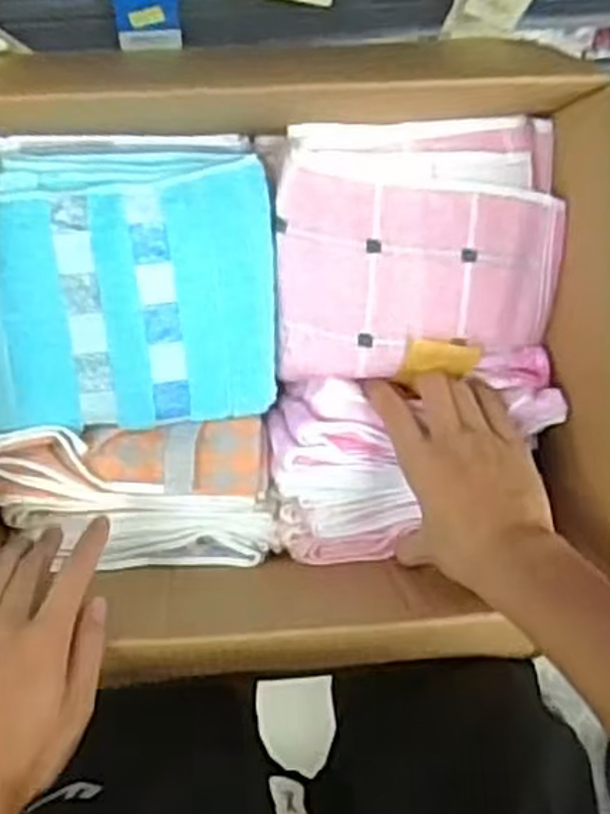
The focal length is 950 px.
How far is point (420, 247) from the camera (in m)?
0.62
